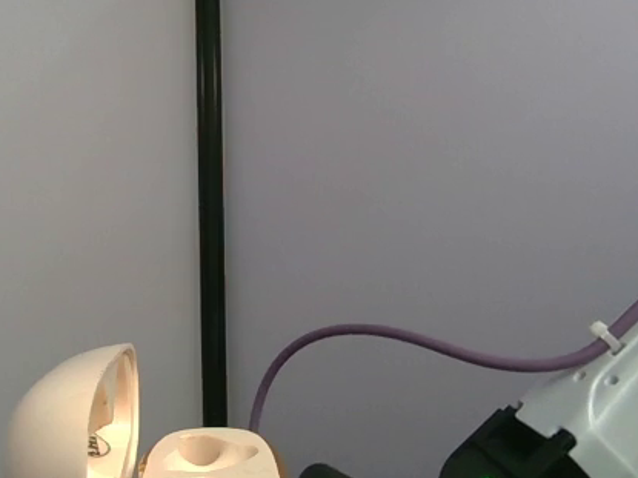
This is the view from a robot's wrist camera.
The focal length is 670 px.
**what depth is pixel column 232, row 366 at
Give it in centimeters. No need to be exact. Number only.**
102

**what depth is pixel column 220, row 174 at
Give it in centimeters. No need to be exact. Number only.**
101

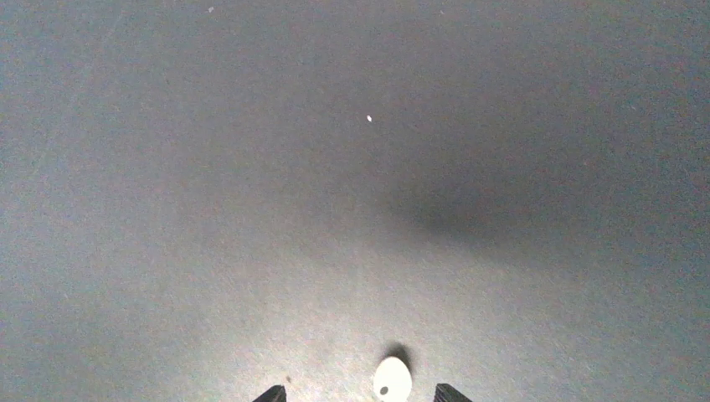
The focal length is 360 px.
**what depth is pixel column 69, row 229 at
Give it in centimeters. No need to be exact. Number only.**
21

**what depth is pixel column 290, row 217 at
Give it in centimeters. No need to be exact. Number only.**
19

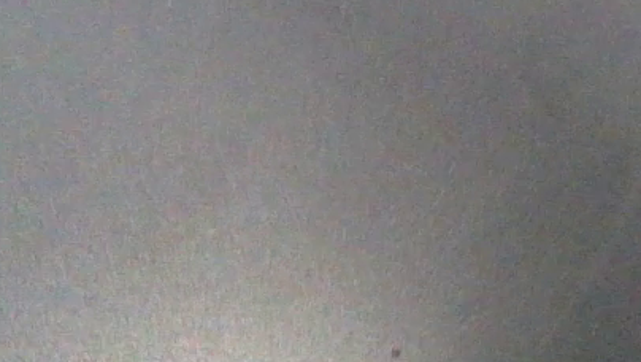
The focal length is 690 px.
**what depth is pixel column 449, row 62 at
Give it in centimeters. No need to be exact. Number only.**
15

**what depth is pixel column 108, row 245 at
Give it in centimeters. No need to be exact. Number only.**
17

